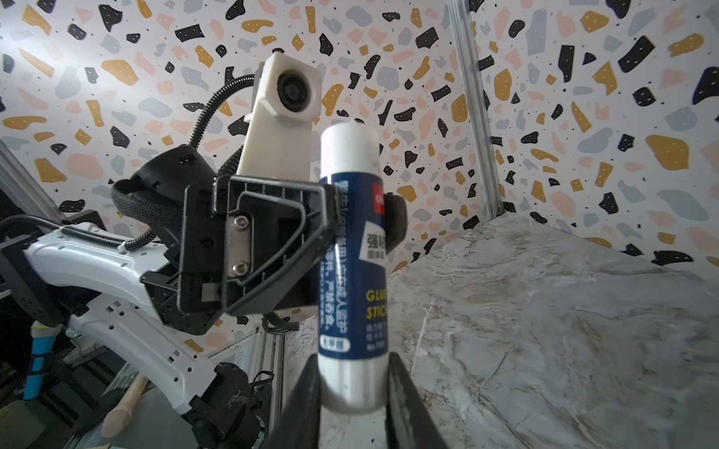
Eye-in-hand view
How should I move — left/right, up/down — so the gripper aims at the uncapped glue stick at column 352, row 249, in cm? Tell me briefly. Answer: 0.1 centimeters right and 4.3 centimeters up, then it's aligned.
